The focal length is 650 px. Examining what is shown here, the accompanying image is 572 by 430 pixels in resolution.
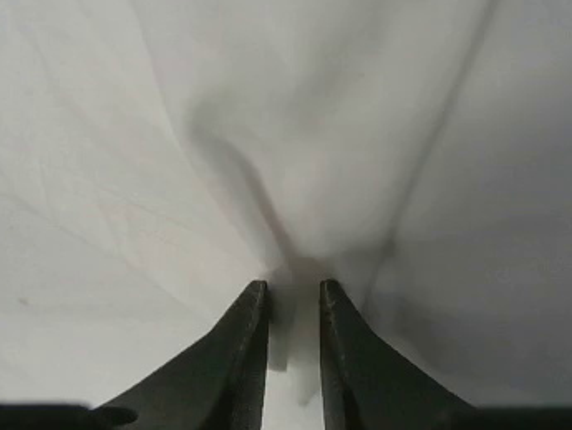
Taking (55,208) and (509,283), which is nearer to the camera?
(509,283)

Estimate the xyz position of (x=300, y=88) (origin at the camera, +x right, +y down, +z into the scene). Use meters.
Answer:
(0.003, -0.025, 0.128)

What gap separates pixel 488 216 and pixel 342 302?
32 mm

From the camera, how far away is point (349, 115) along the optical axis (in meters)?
0.124

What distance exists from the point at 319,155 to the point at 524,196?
4.0 centimetres

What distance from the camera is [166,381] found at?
0.291ft

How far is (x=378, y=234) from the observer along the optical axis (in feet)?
0.439

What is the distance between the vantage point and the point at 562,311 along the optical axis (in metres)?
0.121

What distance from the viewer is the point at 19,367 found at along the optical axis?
0.842 ft

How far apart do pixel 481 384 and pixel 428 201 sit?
0.144 ft

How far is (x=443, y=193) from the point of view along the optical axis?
4.76 inches

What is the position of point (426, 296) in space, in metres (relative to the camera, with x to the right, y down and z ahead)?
(0.030, 0.017, 0.137)

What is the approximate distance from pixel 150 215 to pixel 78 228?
35 mm

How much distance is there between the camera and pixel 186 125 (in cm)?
14.9

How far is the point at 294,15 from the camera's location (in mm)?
123

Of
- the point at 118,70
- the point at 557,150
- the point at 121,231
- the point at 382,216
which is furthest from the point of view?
the point at 121,231

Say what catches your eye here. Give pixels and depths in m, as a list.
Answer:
- white cloth [100,55]: 0.159 m

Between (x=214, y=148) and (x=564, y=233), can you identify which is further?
(x=214, y=148)
